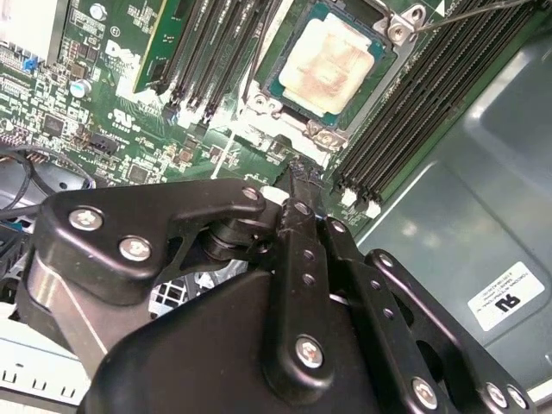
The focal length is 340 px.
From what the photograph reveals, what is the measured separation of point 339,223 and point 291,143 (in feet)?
0.328

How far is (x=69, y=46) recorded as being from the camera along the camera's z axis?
19.0 centimetres

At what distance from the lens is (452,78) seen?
0.198 meters

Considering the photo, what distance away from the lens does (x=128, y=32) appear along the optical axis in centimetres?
18.6

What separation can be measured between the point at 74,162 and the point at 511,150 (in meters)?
0.262

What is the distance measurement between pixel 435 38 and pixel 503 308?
143 millimetres

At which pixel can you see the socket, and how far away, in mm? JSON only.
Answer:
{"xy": [278, 86], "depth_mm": 197}

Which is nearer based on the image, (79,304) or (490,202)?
(79,304)

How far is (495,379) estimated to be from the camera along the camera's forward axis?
86mm

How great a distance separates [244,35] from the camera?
0.185 meters

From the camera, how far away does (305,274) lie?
8.4 cm

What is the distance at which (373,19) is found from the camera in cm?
18.1

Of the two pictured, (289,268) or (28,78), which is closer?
(289,268)

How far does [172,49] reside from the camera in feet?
0.596

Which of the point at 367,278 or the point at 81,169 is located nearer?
the point at 367,278

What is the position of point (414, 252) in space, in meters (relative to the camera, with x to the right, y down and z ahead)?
(0.083, 0.028, 0.203)

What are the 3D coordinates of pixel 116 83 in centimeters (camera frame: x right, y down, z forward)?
(-9.3, -7.2, 20.1)

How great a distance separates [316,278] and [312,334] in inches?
0.78

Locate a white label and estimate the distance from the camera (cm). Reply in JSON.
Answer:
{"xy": [509, 297], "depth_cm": 14.1}
